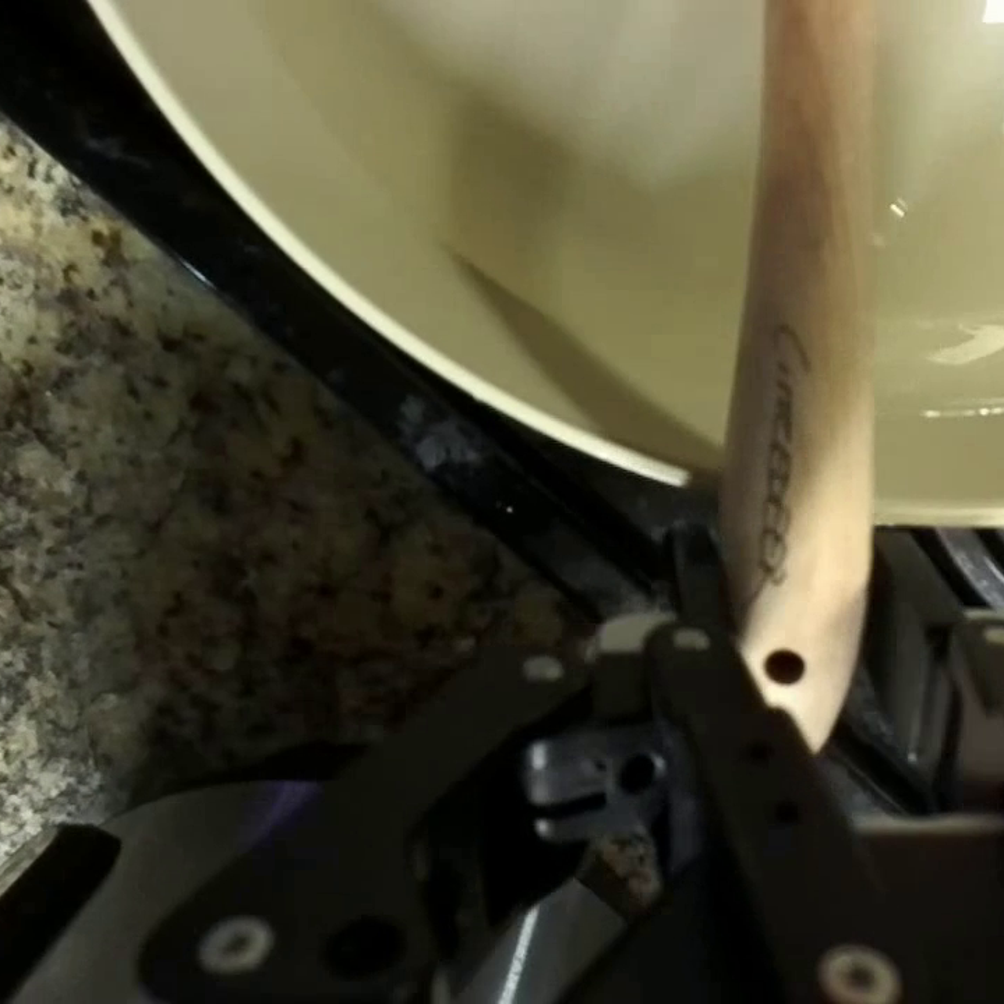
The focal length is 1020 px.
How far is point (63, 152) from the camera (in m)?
0.219
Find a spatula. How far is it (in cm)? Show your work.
Position in the image: (801, 420)
Endpoints: (735, 372), (873, 376)
Span in pixels = sqrt((873 - 735)^2 + (376 - 372)^2) = 138 px
Actual span: about 2.0 cm
Distance from the camera = focal length * actual span / span in pixels = 1020 * 2.0 / 138 = 14.8 cm
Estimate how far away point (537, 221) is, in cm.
19.5
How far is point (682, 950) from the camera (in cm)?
8.3
